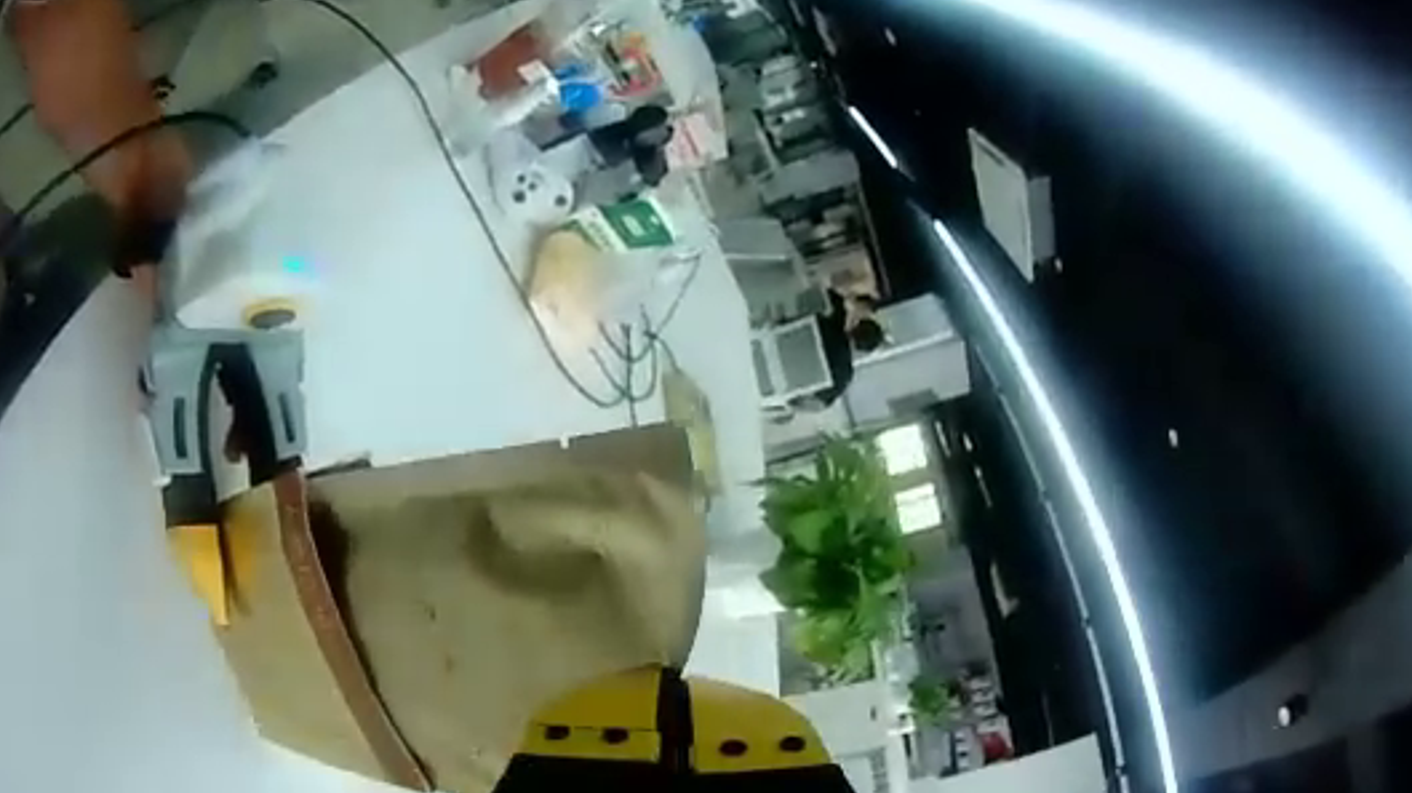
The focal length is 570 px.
### the plant @ <842, 564>, width
Answer in cm. A rough figure will do.
21 centimetres

### Camera distance of the plant @ <842, 564> (cm)? A rough figure will do.
76 centimetres

